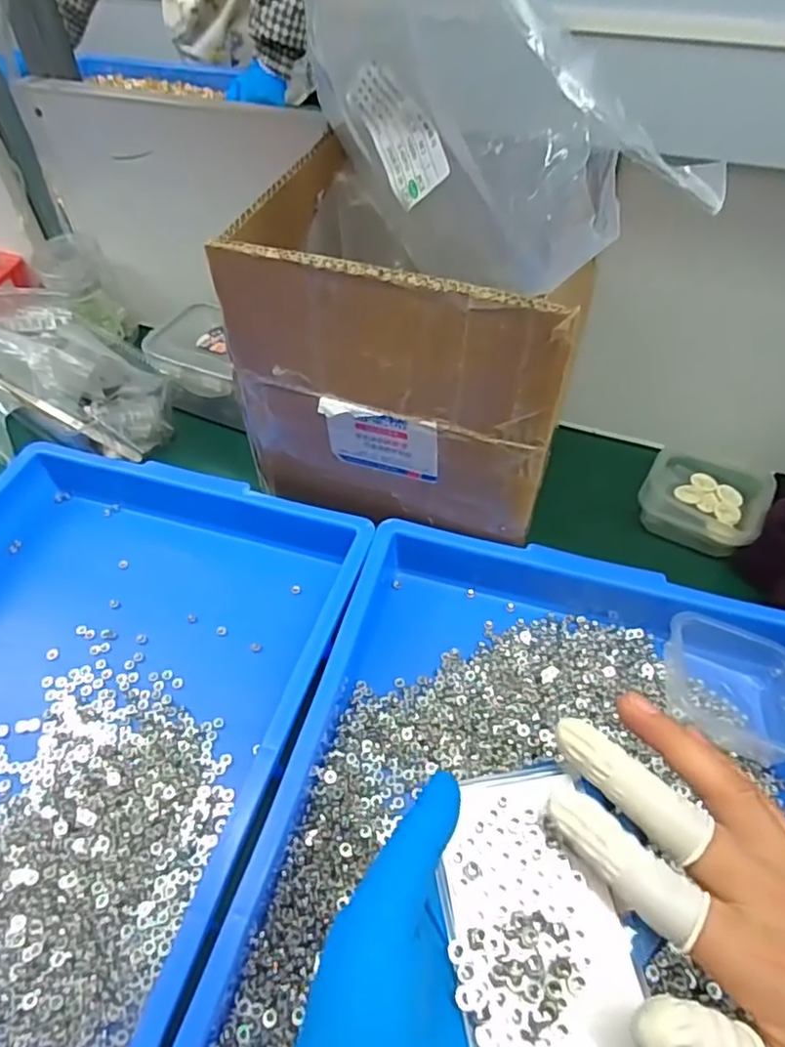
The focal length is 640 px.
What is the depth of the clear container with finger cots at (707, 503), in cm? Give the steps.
Endpoints: (639, 490), (764, 520)
True span ≈ 9.8 cm
Apparent span = √((764 − 639)² + (520 − 490)²) = 129 px
Distance from the camera = focal length × true span ÷ apparent span = 640 × 9.8 ÷ 129 = 48.6 cm
